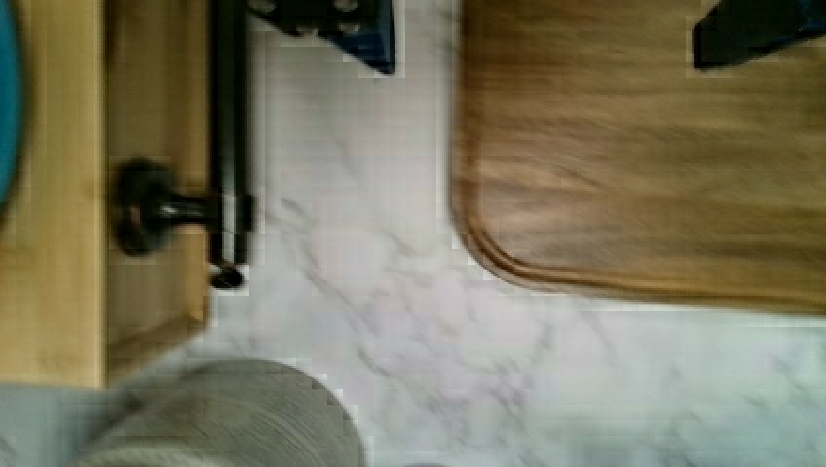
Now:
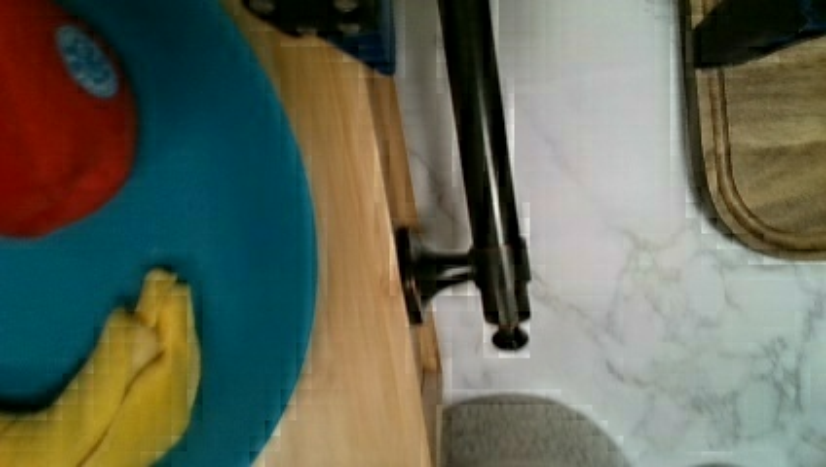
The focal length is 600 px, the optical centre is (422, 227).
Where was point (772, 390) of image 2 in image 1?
[498, 405]
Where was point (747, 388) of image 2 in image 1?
[476, 399]
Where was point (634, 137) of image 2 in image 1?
[411, 155]
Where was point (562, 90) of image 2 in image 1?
[358, 104]
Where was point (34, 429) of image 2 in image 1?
out of view
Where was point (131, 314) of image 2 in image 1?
out of view
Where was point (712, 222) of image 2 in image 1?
[460, 239]
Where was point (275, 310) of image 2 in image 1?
out of view
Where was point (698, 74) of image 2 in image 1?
[461, 110]
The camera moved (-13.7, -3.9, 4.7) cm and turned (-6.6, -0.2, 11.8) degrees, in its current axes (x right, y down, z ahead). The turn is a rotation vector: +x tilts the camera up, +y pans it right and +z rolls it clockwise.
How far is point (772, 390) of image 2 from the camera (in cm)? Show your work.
Match in image 1: (498, 405)
Lens distortion: small
Without the rotation = (498, 405) rotated by (6.6, 0.2, -11.8) degrees = (525, 314)
Shift in x = 525 - 772 = -247 px
Pixels from centre = 525 - 422 = 103 px
Depth = (focal length * move right - pixels from centre * move ahead) / shift = (600 * (-13.7) - 103 * 4.7) / (-247) = (-8220 - 484.1) / (-247) = -8704.1 / (-247) = 35.2 cm
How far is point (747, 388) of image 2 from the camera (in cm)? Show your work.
Match in image 1: (476, 399)
Lens distortion: small
Without the rotation = (476, 399) rotated by (6.6, 0.2, -11.8) degrees = (503, 312)
Shift in x = 503 - 747 = -244 px
Pixels from centre = 503 - 422 = 81 px
Depth = (focal length * move right - pixels from centre * move ahead) / shift = (600 * (-13.7) - 81 * 4.7) / (-244) = (-8220 - 380.7) / (-244) = -8600.7 / (-244) = 35.2 cm
